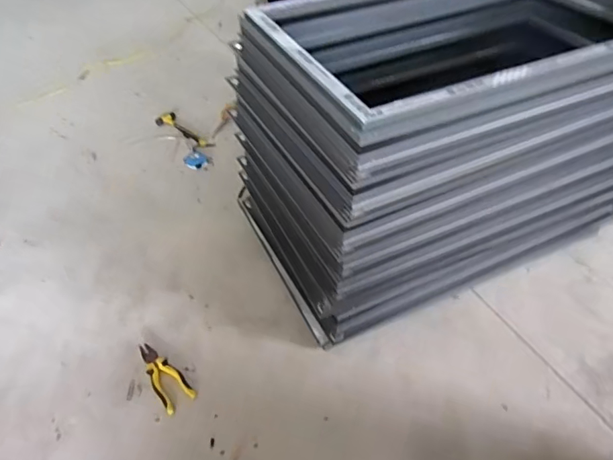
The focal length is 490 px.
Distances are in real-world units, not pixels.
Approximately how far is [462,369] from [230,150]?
3.510ft

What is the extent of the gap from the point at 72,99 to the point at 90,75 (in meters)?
0.201

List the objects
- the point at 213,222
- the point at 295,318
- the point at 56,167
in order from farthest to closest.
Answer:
1. the point at 56,167
2. the point at 213,222
3. the point at 295,318

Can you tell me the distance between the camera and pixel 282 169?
1.032 metres

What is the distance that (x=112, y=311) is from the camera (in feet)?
4.157

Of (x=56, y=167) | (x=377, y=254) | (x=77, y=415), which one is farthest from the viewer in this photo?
(x=56, y=167)

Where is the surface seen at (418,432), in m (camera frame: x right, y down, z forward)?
(0.233, 0.420, 1.013)

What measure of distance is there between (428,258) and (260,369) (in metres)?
0.457

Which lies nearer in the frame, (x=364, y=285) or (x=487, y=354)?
(x=364, y=285)

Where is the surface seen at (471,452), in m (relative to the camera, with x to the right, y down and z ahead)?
(0.329, 0.442, 0.969)

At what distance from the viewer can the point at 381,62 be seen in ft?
4.089

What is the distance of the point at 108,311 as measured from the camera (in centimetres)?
126.6

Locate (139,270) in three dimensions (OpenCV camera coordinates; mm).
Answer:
(-467, 112, 1386)

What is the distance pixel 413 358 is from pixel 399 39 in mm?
778

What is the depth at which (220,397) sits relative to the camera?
42.64 inches

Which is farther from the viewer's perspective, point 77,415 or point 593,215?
point 593,215

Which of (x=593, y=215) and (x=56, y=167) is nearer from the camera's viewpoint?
(x=593, y=215)

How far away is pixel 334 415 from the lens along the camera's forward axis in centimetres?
105.1

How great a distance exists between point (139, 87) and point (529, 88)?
5.360ft

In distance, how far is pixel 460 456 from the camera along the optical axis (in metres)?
0.964

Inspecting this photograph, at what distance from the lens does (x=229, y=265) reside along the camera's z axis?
1.393 metres

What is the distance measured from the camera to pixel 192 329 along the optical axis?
1.237 meters

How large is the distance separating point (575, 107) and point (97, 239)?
126.1cm
